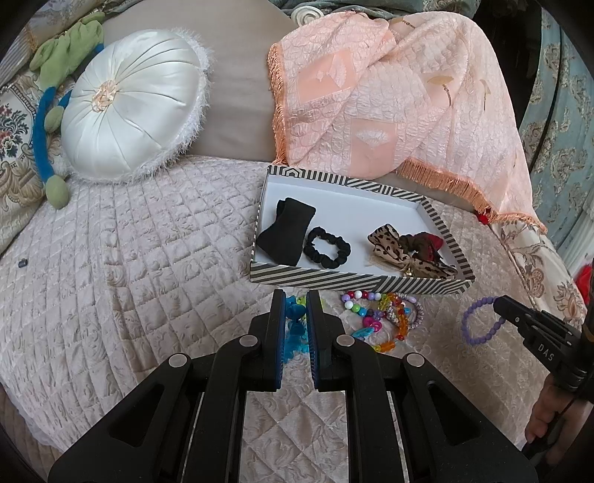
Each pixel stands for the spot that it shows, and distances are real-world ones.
The straight-line distance between the spot at pixel (x=458, y=250) and the spot at pixel (x=247, y=241) is 33.9 cm.
The real-world distance between the spot at pixel (x=278, y=245) and the spot at pixel (x=461, y=206) is approximately 60.9 cm.
The depth of the spot at pixel (x=461, y=88) is 35.9 cm.
Along the camera's viewing axis, the spot at pixel (x=278, y=245) is 26.0 cm out.
The spot at pixel (x=287, y=59) sits 37.5 cm from the camera.
The depth of the spot at pixel (x=458, y=250) is 31.4 cm.
Compared with the spot at pixel (x=247, y=241), the spot at pixel (x=242, y=107) is farther from the lens by 14.3 cm.
